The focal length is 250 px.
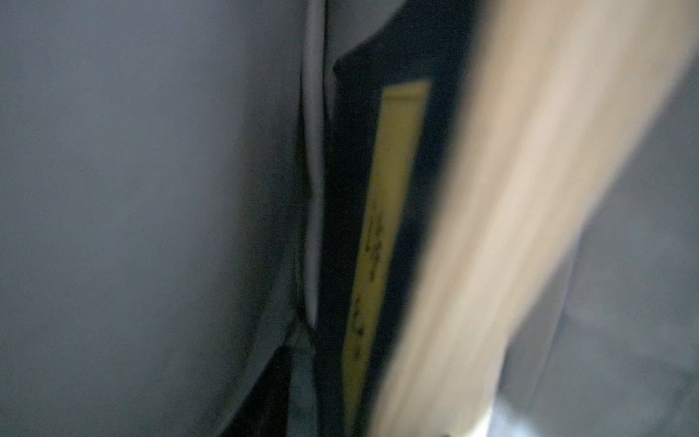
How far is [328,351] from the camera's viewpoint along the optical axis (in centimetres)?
9.6

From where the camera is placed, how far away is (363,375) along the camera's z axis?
0.071 m

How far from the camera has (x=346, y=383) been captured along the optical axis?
72 mm

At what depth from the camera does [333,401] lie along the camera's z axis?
66mm

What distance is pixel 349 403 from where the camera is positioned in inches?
2.55

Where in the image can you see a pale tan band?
(510,227)
